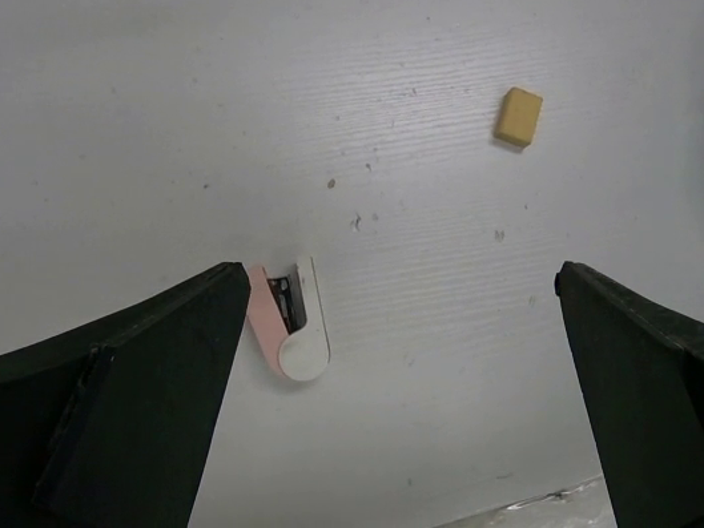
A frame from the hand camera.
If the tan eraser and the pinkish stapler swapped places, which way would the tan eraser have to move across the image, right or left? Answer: left
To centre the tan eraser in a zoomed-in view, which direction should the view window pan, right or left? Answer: right
